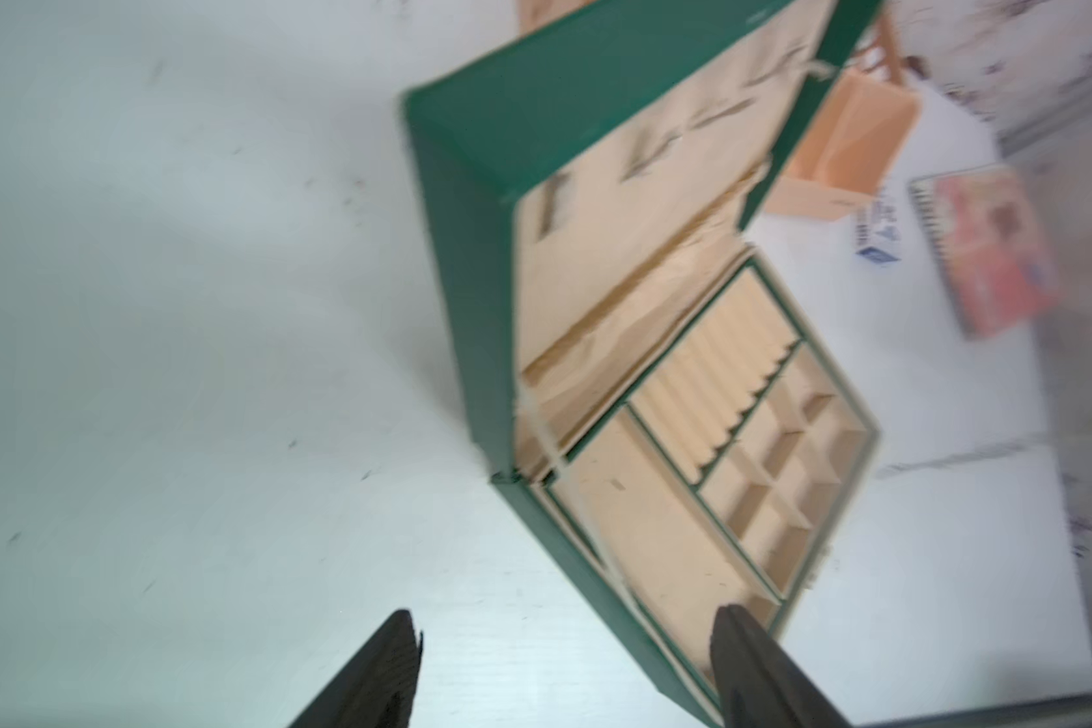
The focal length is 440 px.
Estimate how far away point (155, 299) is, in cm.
21.7
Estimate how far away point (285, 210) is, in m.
0.248
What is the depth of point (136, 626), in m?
0.192
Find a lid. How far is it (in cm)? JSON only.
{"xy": [598, 187], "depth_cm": 13.5}
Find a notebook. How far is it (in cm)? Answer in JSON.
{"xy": [980, 223], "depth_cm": 56.3}
